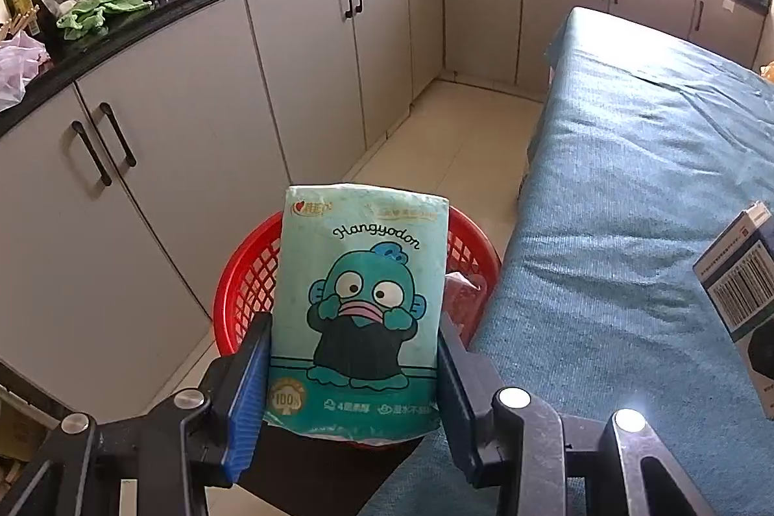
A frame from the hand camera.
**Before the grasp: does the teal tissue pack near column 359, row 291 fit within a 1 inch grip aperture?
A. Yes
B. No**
B

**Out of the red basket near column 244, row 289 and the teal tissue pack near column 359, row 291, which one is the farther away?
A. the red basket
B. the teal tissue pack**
A

